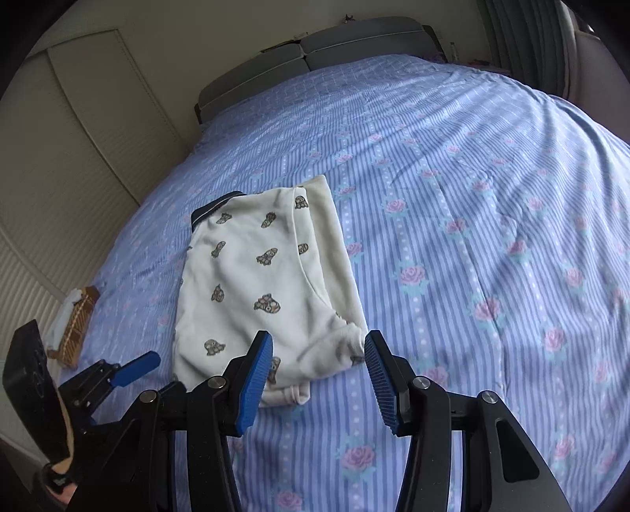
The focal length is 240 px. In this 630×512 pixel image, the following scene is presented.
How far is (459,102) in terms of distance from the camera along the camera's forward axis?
1.168 feet

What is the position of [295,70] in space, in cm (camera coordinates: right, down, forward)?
(-15.9, -135.6, 121.2)

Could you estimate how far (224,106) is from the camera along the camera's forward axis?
1370 mm

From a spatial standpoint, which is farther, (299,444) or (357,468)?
(299,444)

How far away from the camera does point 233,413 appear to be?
6.4 centimetres

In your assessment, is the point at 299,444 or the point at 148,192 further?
the point at 148,192

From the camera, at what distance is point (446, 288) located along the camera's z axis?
168mm

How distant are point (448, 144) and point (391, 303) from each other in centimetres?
24.8

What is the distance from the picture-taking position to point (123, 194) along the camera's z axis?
1.232m

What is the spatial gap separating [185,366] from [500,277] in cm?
28.3

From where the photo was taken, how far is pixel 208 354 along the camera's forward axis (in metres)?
0.186

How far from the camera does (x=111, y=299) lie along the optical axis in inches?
15.35

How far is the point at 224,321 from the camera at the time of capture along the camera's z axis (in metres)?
0.203

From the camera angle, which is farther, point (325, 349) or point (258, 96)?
point (258, 96)

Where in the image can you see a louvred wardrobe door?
(51, 220)

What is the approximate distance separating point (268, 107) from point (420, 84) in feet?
2.514

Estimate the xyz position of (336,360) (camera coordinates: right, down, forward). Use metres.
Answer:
(0.012, 0.059, 0.150)

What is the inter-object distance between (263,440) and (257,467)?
26mm
